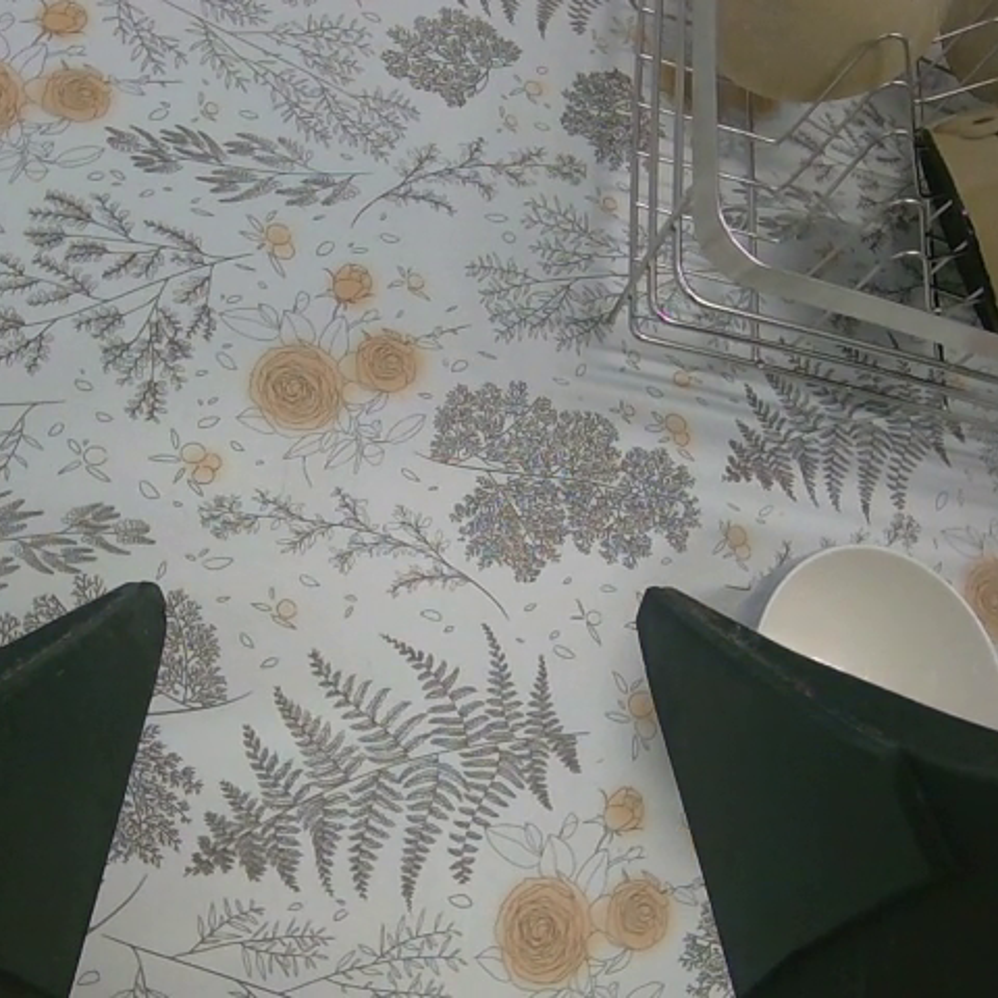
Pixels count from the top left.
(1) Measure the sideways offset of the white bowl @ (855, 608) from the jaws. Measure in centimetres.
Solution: 19 cm right
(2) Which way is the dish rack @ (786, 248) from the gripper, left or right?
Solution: right
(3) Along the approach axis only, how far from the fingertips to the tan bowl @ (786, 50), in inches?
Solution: approx. 13 in
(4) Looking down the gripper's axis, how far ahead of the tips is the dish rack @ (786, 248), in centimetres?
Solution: approx. 30 cm
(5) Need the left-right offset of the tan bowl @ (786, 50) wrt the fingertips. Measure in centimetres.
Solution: 17 cm right
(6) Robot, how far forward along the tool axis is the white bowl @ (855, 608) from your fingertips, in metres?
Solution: approx. 0.11 m
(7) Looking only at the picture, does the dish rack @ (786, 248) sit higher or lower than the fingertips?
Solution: higher
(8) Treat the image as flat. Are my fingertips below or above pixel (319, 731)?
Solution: above
